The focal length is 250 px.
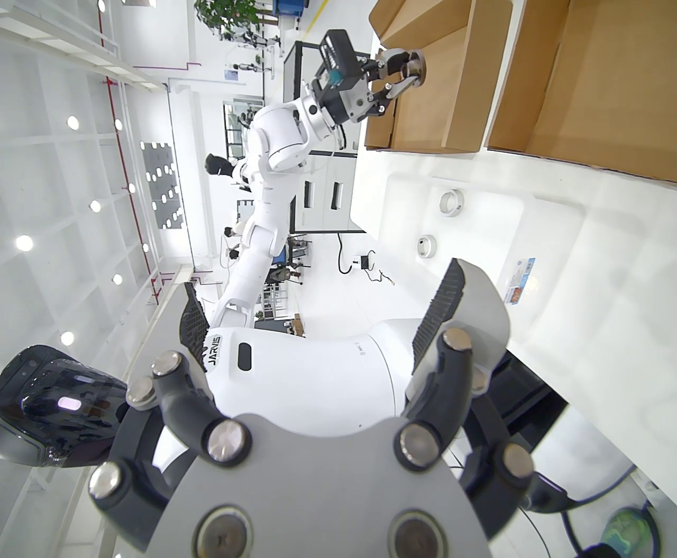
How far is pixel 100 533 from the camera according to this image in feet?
8.645

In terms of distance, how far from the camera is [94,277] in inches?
161.65

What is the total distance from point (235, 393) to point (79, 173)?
210.13 inches

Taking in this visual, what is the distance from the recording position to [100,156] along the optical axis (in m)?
4.255

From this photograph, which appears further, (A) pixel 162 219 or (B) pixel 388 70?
(A) pixel 162 219

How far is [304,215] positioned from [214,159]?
1339 mm

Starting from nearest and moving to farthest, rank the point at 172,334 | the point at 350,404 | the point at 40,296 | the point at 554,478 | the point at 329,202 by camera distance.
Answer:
the point at 172,334 → the point at 350,404 → the point at 554,478 → the point at 329,202 → the point at 40,296

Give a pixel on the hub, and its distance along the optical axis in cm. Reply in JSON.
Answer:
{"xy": [418, 65], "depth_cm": 37.8}

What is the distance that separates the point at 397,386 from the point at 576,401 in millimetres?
263

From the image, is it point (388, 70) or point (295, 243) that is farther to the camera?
point (295, 243)

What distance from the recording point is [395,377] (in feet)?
1.556

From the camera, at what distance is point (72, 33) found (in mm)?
2869

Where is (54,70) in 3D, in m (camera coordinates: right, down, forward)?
(-3.796, -2.854, 3.212)

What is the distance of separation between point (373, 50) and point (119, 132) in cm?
608.6

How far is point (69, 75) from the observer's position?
349.2 cm

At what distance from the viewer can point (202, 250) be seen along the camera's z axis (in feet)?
19.665

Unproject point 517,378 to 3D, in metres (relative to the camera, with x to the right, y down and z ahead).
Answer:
(0.541, 0.302, 0.671)

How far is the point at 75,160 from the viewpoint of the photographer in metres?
3.746
